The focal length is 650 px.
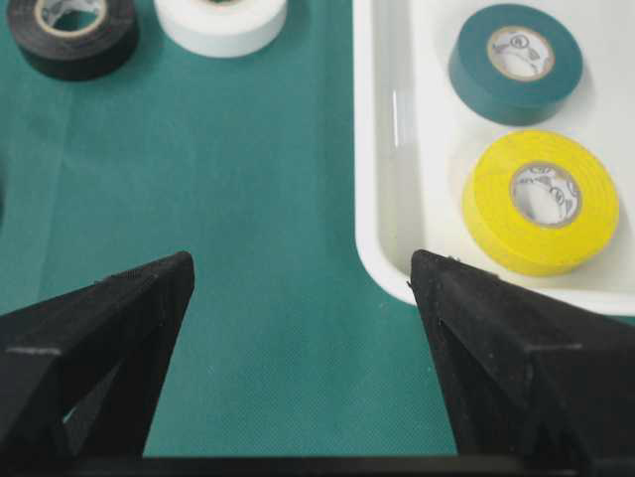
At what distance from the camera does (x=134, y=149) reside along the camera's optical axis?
32.3 centimetres

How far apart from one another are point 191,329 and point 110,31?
0.16 meters

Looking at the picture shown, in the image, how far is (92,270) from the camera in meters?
0.30

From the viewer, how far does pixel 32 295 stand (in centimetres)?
28.9

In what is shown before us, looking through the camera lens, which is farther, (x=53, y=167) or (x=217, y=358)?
(x=53, y=167)

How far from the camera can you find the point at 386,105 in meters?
0.34

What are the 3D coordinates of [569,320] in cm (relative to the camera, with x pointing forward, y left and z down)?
(10.1, -4.0, 1.1)

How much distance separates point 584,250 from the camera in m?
0.30

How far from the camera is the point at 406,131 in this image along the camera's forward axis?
340 millimetres

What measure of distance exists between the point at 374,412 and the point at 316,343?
40 mm

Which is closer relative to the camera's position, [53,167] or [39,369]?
[39,369]

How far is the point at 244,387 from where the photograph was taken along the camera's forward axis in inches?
11.06

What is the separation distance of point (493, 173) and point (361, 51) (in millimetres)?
87

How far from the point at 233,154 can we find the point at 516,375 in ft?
0.83

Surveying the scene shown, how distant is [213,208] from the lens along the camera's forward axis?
31.4 centimetres

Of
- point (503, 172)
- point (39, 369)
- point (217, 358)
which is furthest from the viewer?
point (503, 172)

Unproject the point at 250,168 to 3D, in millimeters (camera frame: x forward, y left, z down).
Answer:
(324, 31, -40)

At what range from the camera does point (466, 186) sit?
1.056 feet

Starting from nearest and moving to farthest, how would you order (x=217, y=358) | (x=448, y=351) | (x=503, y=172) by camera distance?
1. (x=448, y=351)
2. (x=217, y=358)
3. (x=503, y=172)

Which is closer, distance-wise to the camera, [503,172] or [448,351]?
[448,351]

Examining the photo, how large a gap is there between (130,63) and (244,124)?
2.79 inches

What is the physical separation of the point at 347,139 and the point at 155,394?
22.7 centimetres

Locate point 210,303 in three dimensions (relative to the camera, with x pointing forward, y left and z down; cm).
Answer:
(29.4, 4.7, 2.5)
